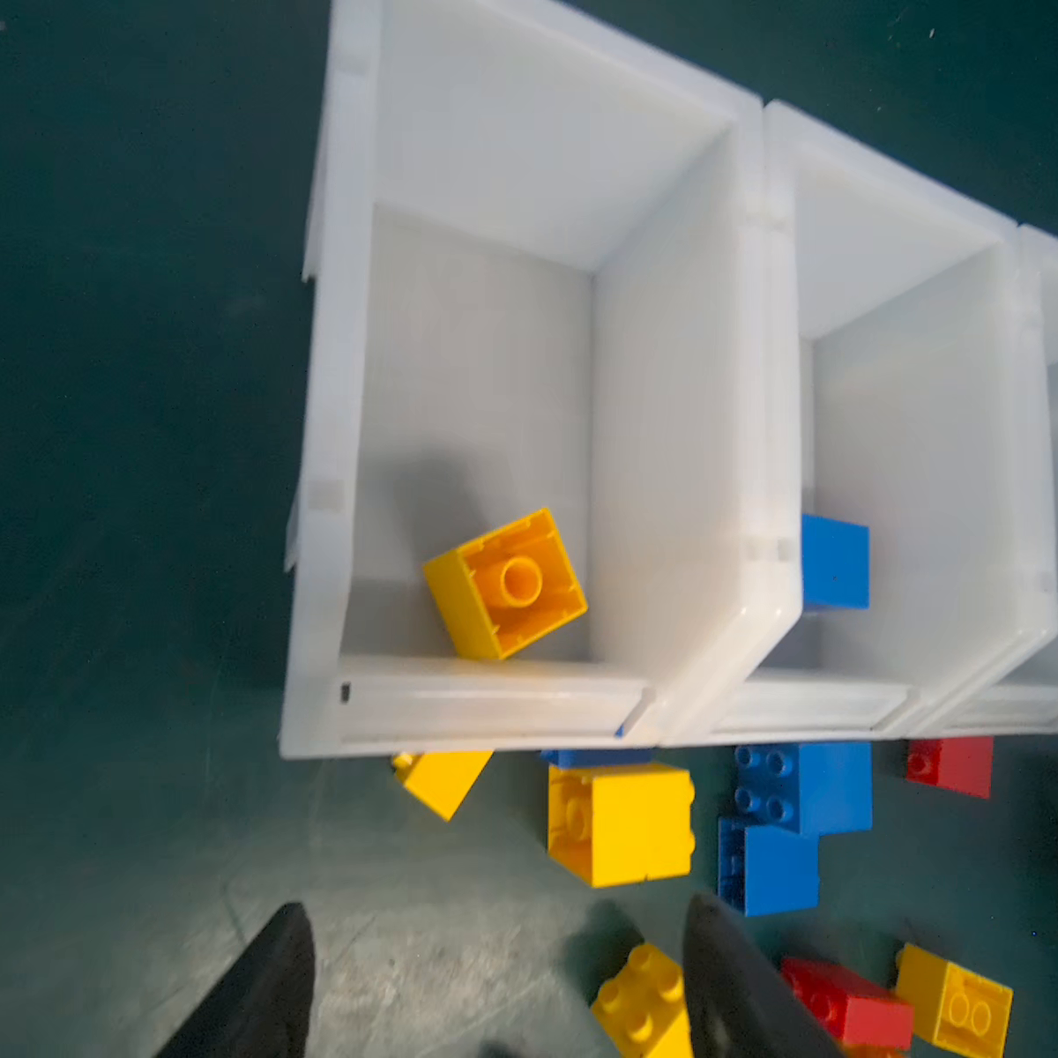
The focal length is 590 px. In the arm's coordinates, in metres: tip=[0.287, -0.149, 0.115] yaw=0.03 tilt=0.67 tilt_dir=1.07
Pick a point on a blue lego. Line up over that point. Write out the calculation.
Blue lego: at (834, 560)
Spot straight below the gripper: (370, 770)
Error right in the image ~ 0.172 m
Error up in the image ~ 0.066 m
Image right, in the arm's axes = (cos(yaw), sin(yaw)) = (cos(0.03), sin(0.03)) = (1.000, 0.030)
Image up, in the arm's axes = (-sin(yaw), cos(yaw)) = (-0.030, 1.000)
Move = error right * image right + error up * image up = 0.172 * (1.000, 0.030) + 0.066 * (-0.030, 1.000) = (0.170, 0.071) m
Goal = tip + move = (0.287, -0.149) + (0.170, 0.071) = (0.457, -0.078) m
Distance to move = sqrt(0.170**2 + 0.071**2) = 0.184 m
Already lined up (within 0.02 m)? 0.184 >= 0.02, so no
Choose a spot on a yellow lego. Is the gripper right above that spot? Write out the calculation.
Yellow lego: at (503, 584)
Spot straight below the gripper: (370, 770)
Error right in the image ~ 0.033 m
Error up in the image ~ 0.054 m
Image right, in the arm's axes = (cos(yaw), sin(yaw)) = (cos(0.03), sin(0.03)) = (1.000, 0.030)
Image up, in the arm's axes = (-sin(yaw), cos(yaw)) = (-0.030, 1.000)
Move = error right * image right + error up * image up = 0.033 * (1.000, 0.030) + 0.054 * (-0.030, 1.000) = (0.031, 0.055) m
Goal = tip + move = (0.287, -0.149) + (0.031, 0.055) = (0.318, -0.094) m
Distance to move = sqrt(0.031**2 + 0.055**2) = 0.063 m
Lined up (within 0.02 m)? 0.063 >= 0.02, so no
